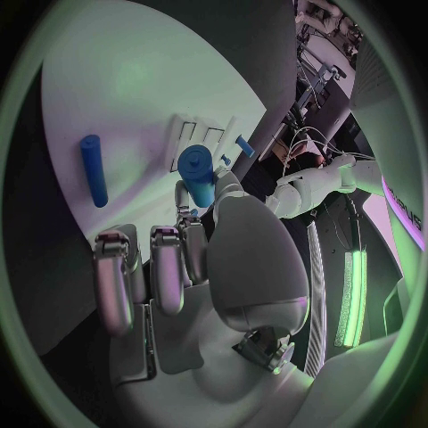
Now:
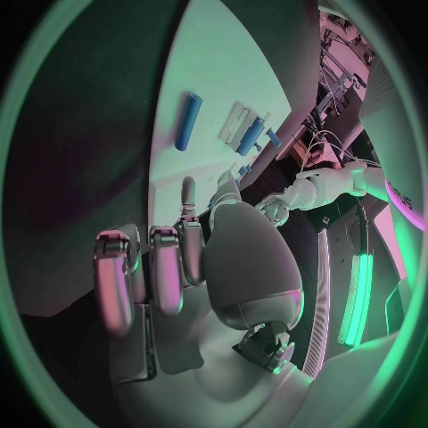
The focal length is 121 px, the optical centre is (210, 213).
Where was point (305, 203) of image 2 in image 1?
[289, 212]
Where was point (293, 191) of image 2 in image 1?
[274, 201]
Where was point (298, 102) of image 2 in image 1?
[274, 101]
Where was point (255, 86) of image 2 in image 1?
[201, 88]
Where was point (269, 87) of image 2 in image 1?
[227, 85]
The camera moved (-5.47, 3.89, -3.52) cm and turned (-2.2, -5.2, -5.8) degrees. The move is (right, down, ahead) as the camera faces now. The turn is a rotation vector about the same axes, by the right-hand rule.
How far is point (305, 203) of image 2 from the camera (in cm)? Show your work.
Match in image 1: (289, 212)
Lens distortion: too large to triangulate
Depth: about 33.1 cm
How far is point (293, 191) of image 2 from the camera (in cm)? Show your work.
Match in image 1: (274, 201)
Lens distortion: too large to triangulate
Depth: about 33.6 cm
